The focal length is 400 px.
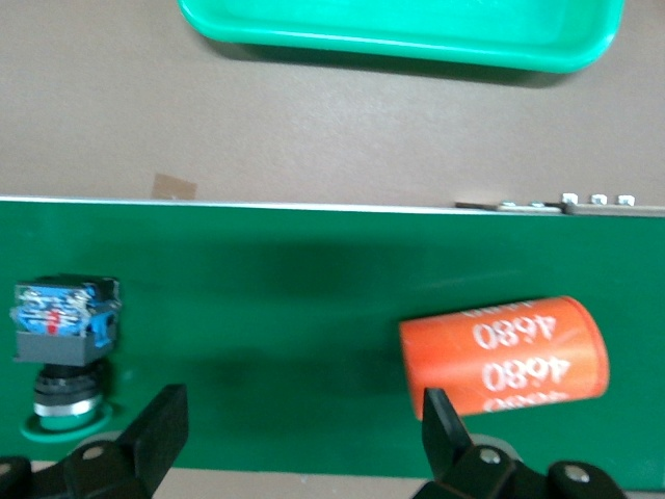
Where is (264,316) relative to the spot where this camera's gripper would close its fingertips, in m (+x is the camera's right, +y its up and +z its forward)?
(-0.026, 0.025, 0.047)

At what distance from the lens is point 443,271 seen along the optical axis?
20.5 cm

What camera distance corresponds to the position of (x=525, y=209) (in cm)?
20.1

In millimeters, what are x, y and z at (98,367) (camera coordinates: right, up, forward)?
(-124, -61, 209)

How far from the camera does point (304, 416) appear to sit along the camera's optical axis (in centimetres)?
21.8

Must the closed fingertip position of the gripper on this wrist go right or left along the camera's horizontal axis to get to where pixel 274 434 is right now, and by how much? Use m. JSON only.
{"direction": "left", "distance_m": 0.022}

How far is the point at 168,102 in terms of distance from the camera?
262 mm

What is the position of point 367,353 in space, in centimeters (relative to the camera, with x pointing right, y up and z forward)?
(1.7, -5.4, 21.2)

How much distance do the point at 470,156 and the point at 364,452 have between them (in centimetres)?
19.1

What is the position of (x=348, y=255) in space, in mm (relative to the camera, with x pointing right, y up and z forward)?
(7, -2, 205)

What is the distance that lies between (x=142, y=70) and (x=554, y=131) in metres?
0.269

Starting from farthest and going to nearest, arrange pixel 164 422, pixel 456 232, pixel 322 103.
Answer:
pixel 322 103
pixel 456 232
pixel 164 422

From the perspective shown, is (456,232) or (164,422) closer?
(164,422)

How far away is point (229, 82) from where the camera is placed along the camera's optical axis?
0.259m

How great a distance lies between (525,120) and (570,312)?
0.436 feet

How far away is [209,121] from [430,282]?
17.6 cm

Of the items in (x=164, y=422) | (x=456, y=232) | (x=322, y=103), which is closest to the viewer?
(x=164, y=422)

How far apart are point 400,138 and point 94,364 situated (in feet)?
0.722

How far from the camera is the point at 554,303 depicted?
19.4 centimetres

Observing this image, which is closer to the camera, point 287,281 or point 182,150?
point 287,281

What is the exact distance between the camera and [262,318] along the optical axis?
0.693 feet

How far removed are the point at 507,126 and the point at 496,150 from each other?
0.016 m

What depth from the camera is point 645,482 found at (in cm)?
22.0

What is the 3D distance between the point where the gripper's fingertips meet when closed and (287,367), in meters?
0.053

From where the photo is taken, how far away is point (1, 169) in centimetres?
27.3

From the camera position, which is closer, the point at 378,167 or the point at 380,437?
the point at 380,437

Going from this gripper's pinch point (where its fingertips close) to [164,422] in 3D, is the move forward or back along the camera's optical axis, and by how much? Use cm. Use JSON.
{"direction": "back", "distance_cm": 3.4}
